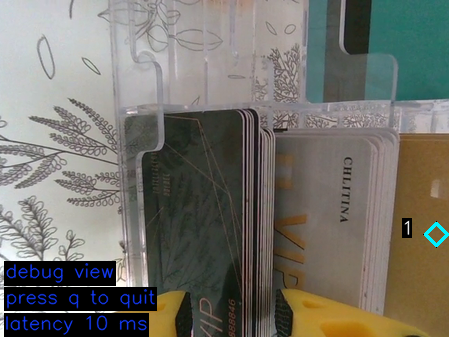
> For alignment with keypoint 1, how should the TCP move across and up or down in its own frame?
Right 57 mm, then up 24 mm.
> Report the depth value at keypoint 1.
Approximately 85 mm.
